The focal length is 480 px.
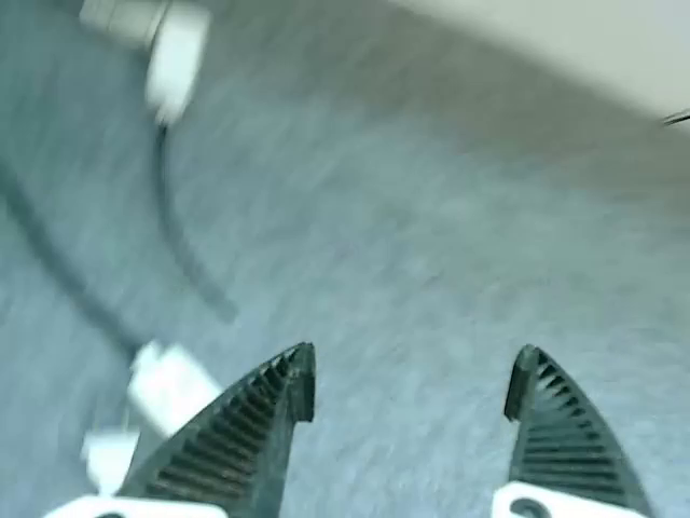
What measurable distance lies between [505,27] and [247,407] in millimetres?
369

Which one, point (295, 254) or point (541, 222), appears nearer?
point (295, 254)

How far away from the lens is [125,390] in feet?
0.826

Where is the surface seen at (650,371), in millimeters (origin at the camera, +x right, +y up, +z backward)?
(230, -89, -387)

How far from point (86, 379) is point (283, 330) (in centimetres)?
10.2

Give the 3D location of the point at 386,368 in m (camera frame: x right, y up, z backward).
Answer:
(0.016, -0.069, -0.306)

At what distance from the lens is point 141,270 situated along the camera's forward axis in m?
0.261

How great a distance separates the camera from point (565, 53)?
0.388 metres

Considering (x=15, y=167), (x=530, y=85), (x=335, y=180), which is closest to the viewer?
(x=15, y=167)

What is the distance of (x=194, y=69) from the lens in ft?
0.894

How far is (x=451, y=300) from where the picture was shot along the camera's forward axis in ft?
1.079

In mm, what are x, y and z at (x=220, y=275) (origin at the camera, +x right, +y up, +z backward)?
(-79, -9, -276)

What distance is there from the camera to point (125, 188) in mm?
265

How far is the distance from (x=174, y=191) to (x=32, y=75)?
9.3 centimetres

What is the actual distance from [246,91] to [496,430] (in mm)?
274

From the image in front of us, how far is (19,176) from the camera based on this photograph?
248 millimetres

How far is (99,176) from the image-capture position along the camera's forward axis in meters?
0.262

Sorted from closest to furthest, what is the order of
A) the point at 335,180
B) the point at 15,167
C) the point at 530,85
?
1. the point at 15,167
2. the point at 335,180
3. the point at 530,85

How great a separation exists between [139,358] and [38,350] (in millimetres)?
49

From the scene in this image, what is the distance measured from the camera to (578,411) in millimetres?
98

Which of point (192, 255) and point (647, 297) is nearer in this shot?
point (192, 255)

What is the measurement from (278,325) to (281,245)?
0.048 meters
